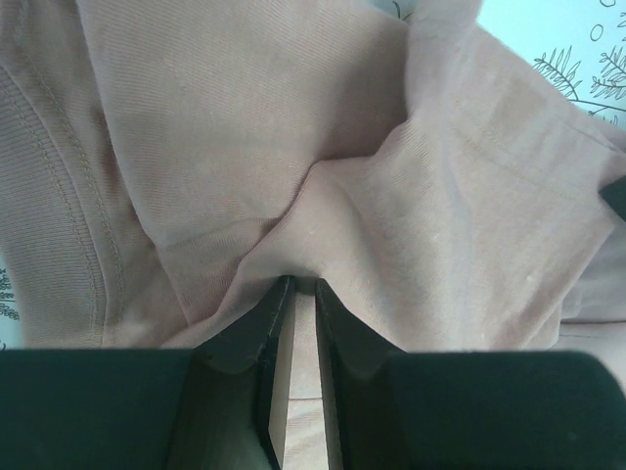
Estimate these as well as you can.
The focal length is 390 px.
does the spot at [577, 323] sit closer to the lens than the spot at [402, 414] does Answer: no
Which is the far one, the spot at [586, 304] or the spot at [233, 71]? Answer: The spot at [586, 304] sits farther back.
Checking: how far is the spot at [470, 37] from my camera right now? Answer: The camera is 12.4 cm from the spot at [470, 37].
Can you measure the spot at [586, 304] to the spot at [248, 110]? Answer: 24.8 cm
The spot at [248, 110] is less than 23 cm from camera, true? Answer: yes
From the camera, how far is the spot at [416, 127]? Answer: Depth: 12.4 cm.
Next, the distance between the spot at [416, 127] and the spot at [470, 37]. Answer: Roughly 3.5 cm.
